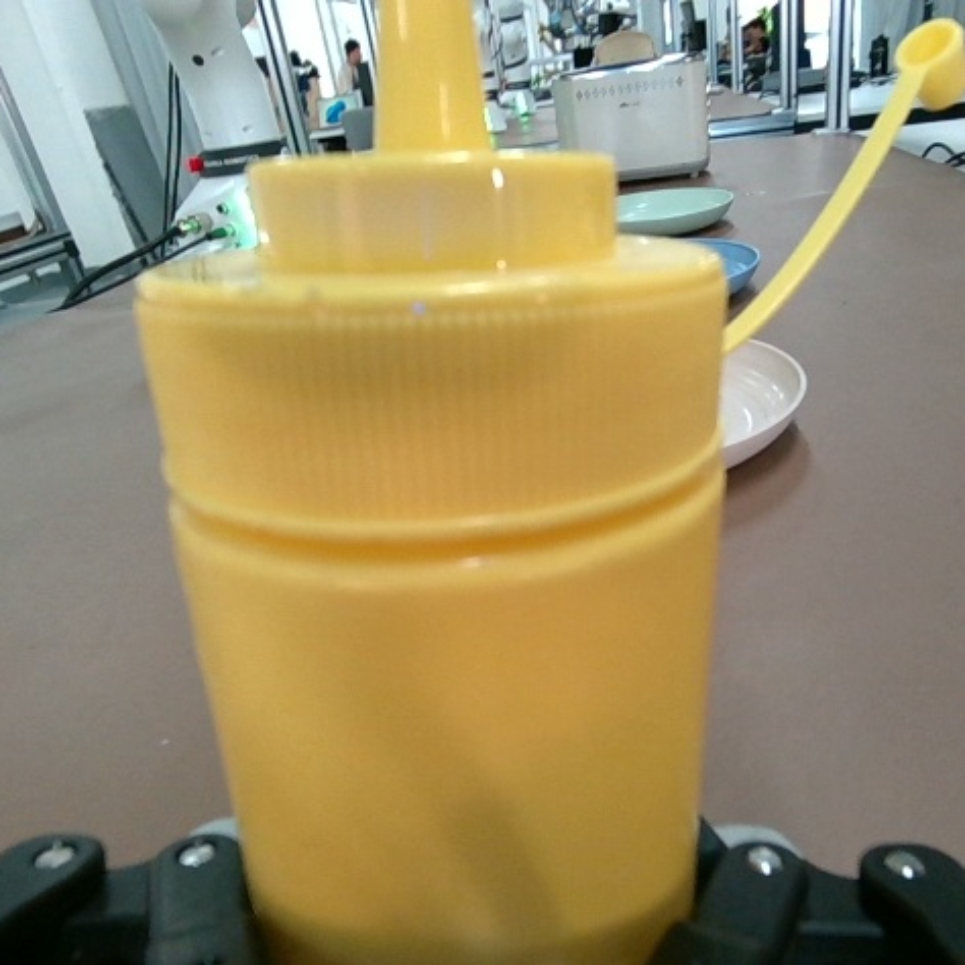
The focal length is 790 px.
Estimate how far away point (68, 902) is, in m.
0.095
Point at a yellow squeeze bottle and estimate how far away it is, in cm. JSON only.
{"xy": [436, 402], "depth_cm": 6.5}
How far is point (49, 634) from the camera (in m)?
0.345
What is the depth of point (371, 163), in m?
0.067
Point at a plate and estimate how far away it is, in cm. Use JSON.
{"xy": [762, 391], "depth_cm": 44.5}
